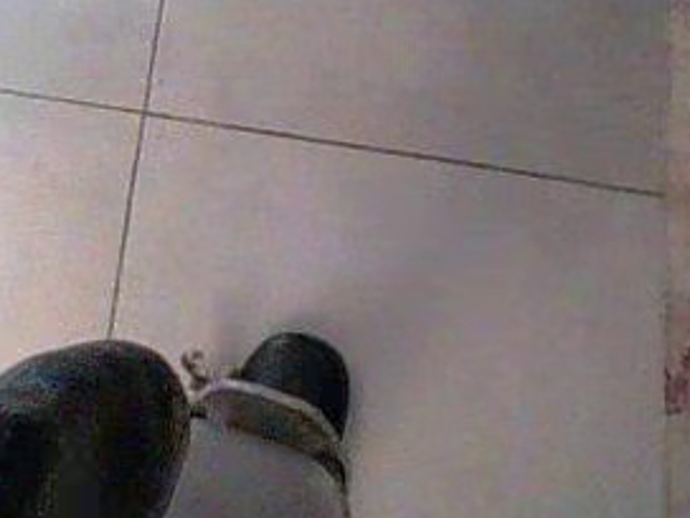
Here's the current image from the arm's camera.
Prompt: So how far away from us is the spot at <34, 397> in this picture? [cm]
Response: Somewhere near 8.1 centimeters.

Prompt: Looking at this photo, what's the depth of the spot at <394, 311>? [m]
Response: The spot at <394, 311> sits about 0.617 meters away.

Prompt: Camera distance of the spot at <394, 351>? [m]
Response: Around 0.619 meters.

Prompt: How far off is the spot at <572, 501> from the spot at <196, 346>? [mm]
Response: My estimate is 246 millimeters.

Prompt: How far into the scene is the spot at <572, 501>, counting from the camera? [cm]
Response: It's roughly 62.1 centimeters from the lens.

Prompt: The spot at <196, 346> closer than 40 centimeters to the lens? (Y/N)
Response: N

